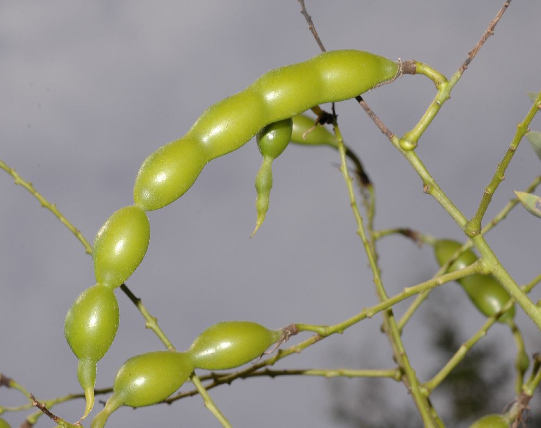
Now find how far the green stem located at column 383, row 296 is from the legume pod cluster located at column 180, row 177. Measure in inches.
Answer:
It comes to 2.0 inches.
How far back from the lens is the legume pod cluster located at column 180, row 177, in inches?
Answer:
It's roughly 6.6 inches from the lens.
